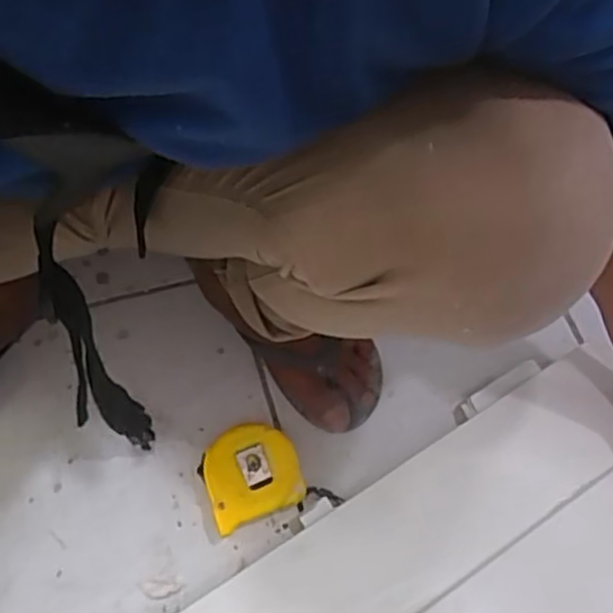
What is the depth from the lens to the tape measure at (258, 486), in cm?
59.2
